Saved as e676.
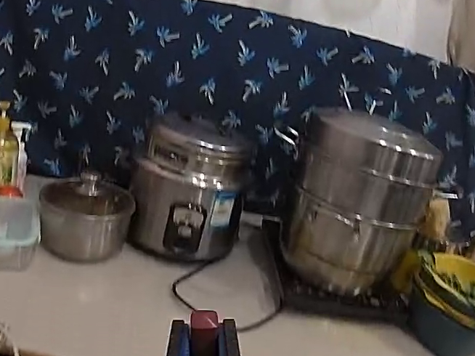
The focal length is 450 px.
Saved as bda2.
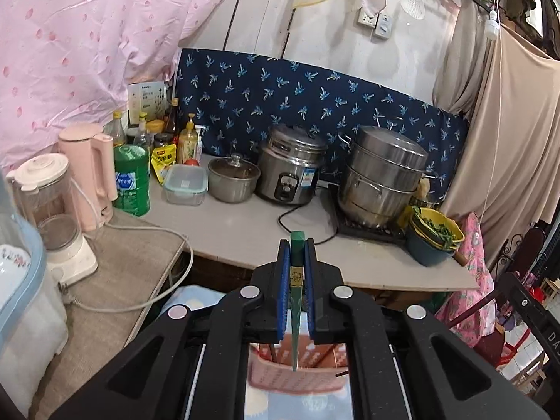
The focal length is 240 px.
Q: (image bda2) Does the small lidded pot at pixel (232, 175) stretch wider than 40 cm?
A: No.
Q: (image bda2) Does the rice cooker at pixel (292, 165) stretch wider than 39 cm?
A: No.
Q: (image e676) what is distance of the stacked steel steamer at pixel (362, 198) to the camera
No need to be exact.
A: The range from the camera to the stacked steel steamer at pixel (362, 198) is 74 cm.
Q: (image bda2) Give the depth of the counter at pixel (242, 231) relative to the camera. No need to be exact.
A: The counter at pixel (242, 231) is at a depth of 69 cm.
